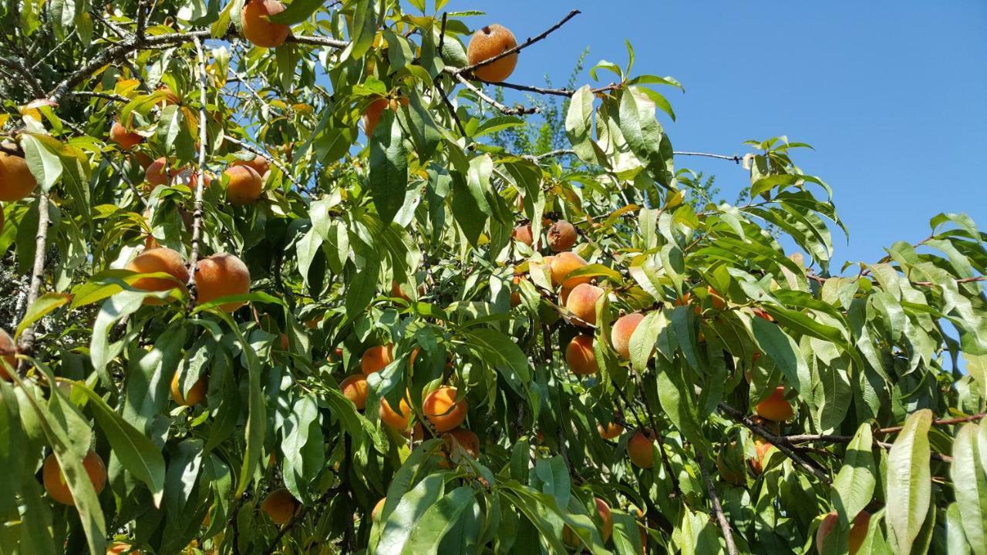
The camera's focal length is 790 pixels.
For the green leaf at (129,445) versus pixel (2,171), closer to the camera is the green leaf at (129,445).
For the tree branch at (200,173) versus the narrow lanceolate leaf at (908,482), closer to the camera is the narrow lanceolate leaf.
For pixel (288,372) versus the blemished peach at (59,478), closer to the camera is the blemished peach at (59,478).
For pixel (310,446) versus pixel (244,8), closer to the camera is pixel (310,446).
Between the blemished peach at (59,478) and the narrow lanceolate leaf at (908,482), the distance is 78 centimeters.
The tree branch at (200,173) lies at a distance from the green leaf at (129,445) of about 37 centimeters.
